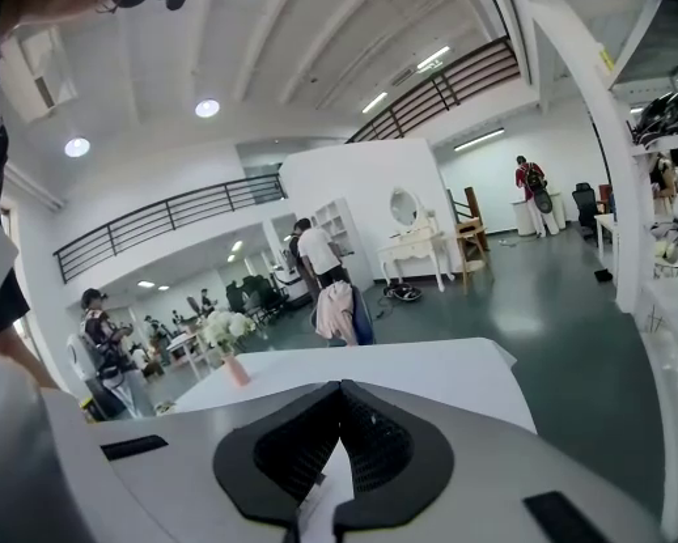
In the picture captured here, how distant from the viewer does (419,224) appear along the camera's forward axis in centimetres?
278.8

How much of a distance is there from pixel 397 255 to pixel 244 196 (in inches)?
163.51

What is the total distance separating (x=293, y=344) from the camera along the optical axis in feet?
8.621

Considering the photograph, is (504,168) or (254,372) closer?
(254,372)

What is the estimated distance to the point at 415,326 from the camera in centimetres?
192.8

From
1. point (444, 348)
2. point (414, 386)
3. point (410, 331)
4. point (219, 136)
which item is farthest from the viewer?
point (219, 136)

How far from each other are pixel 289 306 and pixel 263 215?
7.887ft

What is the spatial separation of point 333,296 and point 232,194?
4.762m

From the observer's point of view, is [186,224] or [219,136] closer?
[186,224]

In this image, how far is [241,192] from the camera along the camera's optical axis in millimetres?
4666

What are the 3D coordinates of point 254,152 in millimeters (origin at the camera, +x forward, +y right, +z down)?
(5616, -2696, -3877)

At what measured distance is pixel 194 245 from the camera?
3.879 meters

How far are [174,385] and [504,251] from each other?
6333mm

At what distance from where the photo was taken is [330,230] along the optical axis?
4064 millimetres

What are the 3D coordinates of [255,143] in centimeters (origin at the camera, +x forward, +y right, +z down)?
(516.0, -247.0, -388.7)

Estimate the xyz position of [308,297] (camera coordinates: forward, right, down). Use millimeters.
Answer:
(4306, -683, 579)

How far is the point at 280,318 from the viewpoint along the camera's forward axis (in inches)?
160.50

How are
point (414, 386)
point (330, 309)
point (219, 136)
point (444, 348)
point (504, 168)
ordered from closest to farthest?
point (414, 386) → point (444, 348) → point (330, 309) → point (504, 168) → point (219, 136)

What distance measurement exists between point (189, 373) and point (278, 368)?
3661mm

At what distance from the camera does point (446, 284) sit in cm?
261.9

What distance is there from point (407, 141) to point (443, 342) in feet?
9.560

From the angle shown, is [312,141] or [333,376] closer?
[333,376]

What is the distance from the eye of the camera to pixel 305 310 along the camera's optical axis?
3974mm
